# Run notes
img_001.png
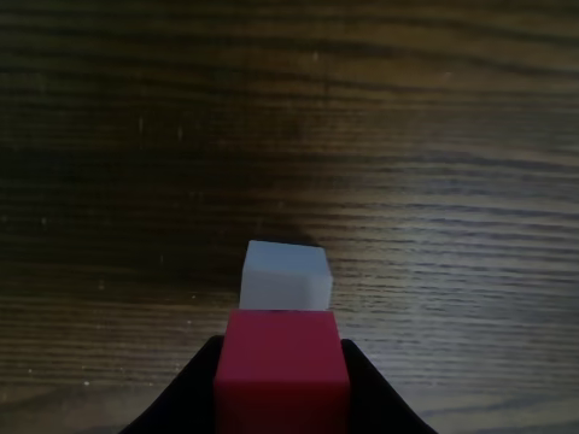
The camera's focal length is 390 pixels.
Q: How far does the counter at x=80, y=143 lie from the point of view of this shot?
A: roughly 12.6 centimetres
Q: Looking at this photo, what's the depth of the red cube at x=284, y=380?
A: roughly 7.2 centimetres
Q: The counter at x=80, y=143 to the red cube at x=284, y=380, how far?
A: roughly 10.2 centimetres
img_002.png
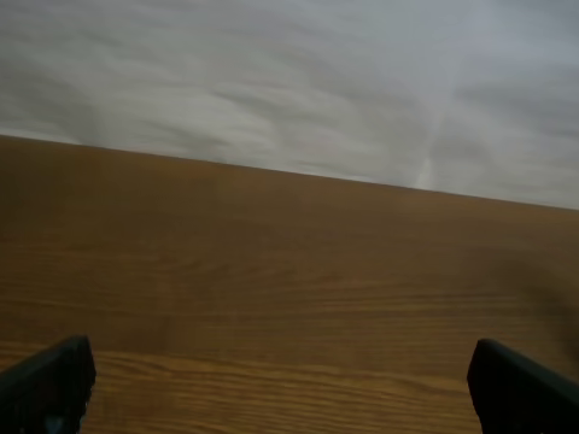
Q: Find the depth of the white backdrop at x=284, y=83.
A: roughly 58.2 centimetres
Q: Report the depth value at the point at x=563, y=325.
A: roughly 41.1 centimetres
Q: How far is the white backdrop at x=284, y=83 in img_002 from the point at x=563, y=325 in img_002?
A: roughly 45.9 centimetres
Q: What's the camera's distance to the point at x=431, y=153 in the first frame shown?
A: roughly 13.0 centimetres
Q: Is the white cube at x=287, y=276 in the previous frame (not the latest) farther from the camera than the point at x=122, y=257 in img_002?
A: no
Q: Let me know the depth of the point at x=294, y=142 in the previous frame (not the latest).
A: roughly 12.8 centimetres
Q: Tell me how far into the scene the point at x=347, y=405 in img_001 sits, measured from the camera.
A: roughly 7.5 centimetres
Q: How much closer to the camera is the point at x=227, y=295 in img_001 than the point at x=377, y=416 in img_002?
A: 14.4 centimetres
